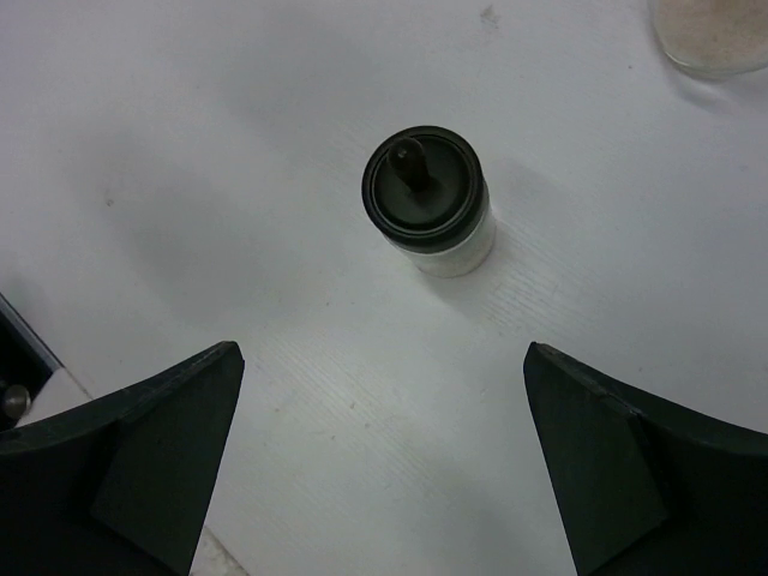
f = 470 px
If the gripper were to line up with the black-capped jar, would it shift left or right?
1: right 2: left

1: right

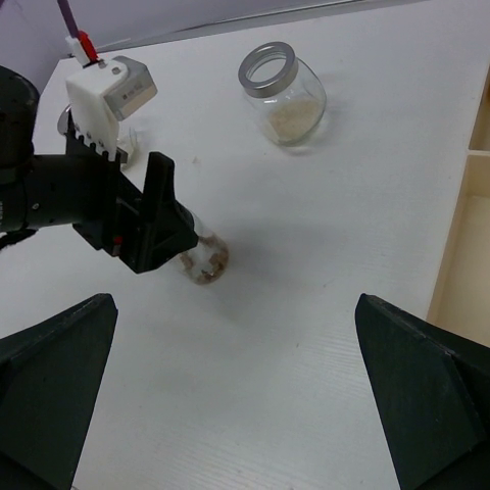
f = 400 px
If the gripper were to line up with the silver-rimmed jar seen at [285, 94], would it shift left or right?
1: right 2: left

1: right

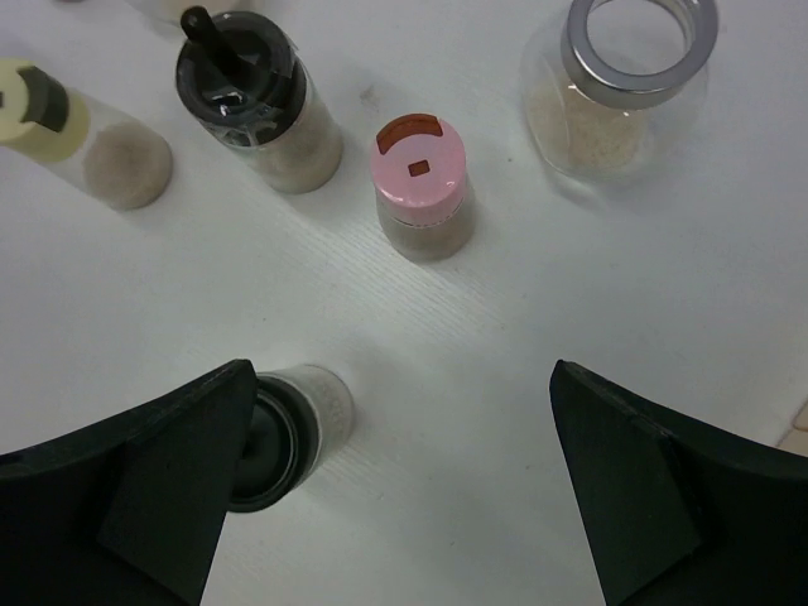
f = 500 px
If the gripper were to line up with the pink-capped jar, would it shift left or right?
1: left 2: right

2: right

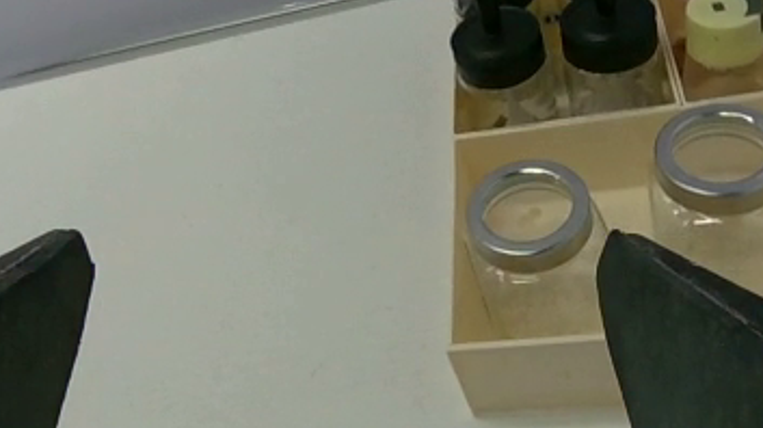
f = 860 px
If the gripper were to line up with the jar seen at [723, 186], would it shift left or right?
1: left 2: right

2: right

